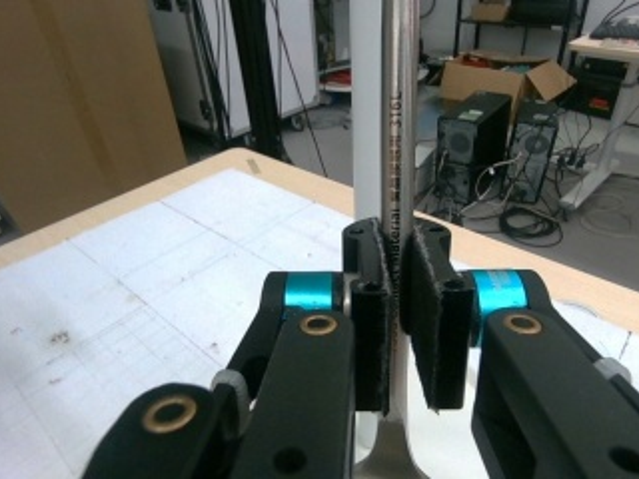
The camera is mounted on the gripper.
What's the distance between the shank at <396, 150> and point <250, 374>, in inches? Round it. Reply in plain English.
The straight-line distance between the shank at <396, 150> and point <250, 374> is 2 in.
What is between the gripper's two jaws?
A shiny metal rod
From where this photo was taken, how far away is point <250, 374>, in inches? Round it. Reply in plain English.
The range from the camera to point <250, 374> is 3 in.
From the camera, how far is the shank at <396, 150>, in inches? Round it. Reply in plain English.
Along the camera's viewing axis, the shank at <396, 150> is 4 in out.
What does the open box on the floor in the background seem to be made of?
It seems to be made of brown cardboard.
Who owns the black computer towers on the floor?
The photo can't tell us who owns them.
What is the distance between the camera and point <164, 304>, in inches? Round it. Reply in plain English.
Relative to the camera, point <164, 304> sits at a depth of 18 in.
